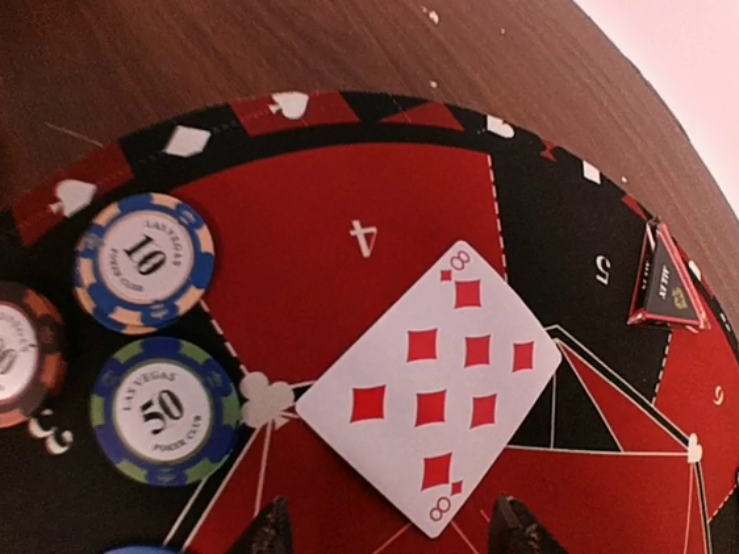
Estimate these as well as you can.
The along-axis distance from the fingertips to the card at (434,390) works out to 2.0 in.
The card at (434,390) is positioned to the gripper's right.
